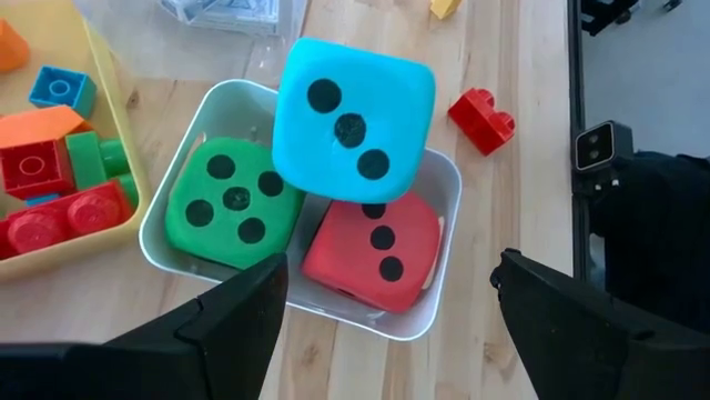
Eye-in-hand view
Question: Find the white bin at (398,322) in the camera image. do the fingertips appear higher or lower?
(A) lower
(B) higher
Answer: B

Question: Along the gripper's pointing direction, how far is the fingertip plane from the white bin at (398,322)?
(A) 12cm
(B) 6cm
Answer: A

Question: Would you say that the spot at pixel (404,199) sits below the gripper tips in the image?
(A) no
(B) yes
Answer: A

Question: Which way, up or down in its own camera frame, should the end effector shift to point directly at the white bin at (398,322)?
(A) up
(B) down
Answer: B

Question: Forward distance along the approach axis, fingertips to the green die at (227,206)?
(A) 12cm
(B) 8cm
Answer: A

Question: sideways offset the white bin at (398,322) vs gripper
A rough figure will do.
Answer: right 2cm

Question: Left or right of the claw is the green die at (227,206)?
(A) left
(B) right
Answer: A

